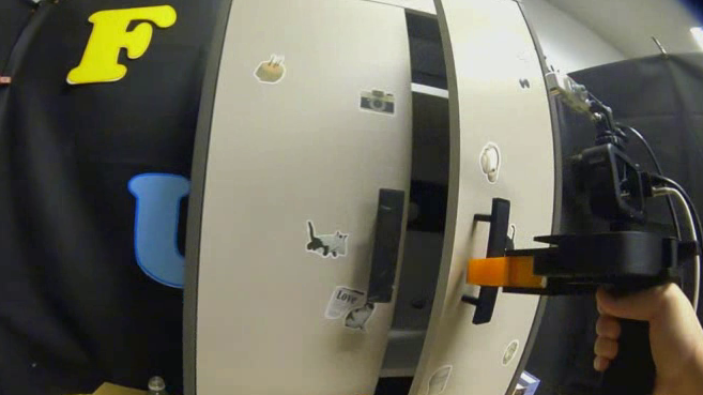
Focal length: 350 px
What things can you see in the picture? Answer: There's a pale cabinet with black handles and stickers, a yellow letter F, a blue letter U, black fabric, and a hand holding a black and orange gripper.
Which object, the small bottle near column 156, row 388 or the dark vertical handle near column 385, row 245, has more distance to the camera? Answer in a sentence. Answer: My answer is the small bottle.
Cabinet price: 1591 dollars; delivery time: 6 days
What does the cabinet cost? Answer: 1591 dollars
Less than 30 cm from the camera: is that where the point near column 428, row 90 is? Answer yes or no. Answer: No
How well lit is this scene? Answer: It's lit well enough to see the pale doors clearly, though the inside of the cabinet is dark.
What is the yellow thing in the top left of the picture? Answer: It's a big yellow letter F.
